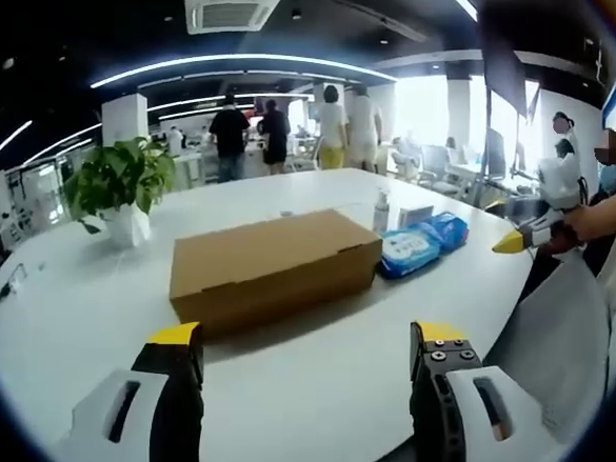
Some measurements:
A straight line from the surface at (300, 368) to the surface at (369, 375) would be 8 cm long.
From the look of it, the surface at (362, 322) is 29 cm from the camera.
The surface at (332, 91) and the surface at (201, 222) are 284 cm apart.
